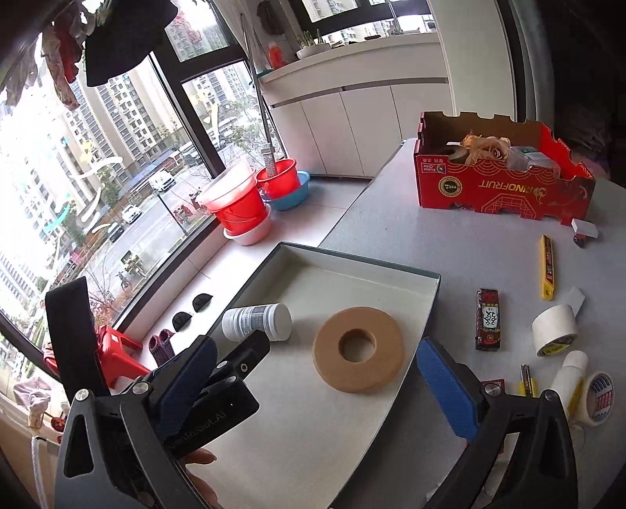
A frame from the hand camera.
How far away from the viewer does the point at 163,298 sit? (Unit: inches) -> 49.1 in
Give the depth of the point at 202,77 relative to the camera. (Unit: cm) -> 102.4 cm
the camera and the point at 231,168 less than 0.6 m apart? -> No
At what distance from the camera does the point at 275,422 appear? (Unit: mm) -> 188 mm
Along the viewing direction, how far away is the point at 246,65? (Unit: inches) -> 45.9 in
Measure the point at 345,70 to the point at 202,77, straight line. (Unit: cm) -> 89.6 cm
